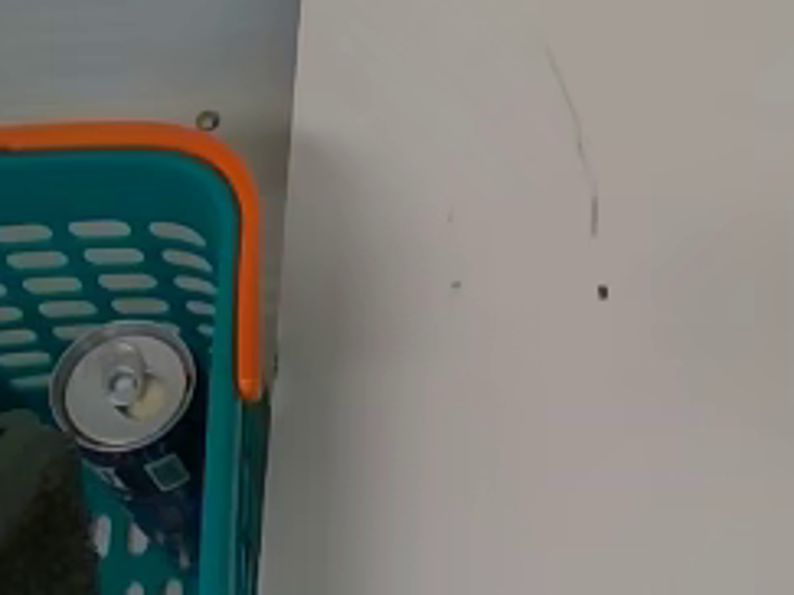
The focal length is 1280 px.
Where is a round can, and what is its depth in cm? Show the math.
Pixel: (129, 384)
Opposite edges: (127, 325), (127, 505)
Span in pixels = 505 - 325 = 180 px
Actual span ≈ 7.0 cm
Depth = focal length · actual span / span in pixels = 1280 · 7.0 / 180 = 49.8 cm
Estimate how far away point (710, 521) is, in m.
0.458
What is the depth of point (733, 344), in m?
0.489
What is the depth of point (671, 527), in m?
0.457
